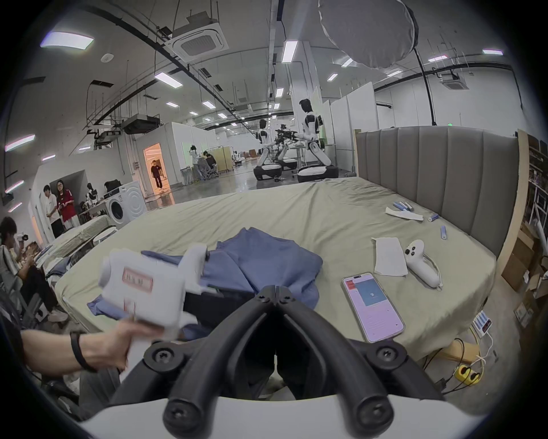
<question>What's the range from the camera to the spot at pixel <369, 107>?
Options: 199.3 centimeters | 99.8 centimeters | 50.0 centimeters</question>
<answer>199.3 centimeters</answer>
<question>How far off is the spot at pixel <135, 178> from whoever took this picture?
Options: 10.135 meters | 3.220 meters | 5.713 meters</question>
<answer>5.713 meters</answer>
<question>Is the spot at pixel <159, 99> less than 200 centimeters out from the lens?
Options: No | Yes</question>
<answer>No</answer>
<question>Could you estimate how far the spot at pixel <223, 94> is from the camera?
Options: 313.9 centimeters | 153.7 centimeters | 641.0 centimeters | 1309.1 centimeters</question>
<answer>641.0 centimeters</answer>
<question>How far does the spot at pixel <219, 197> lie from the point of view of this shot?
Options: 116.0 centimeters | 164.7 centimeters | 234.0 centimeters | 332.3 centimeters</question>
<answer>116.0 centimeters</answer>
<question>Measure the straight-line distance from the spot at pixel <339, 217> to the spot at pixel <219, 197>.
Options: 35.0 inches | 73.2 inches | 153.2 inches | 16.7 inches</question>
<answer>35.0 inches</answer>
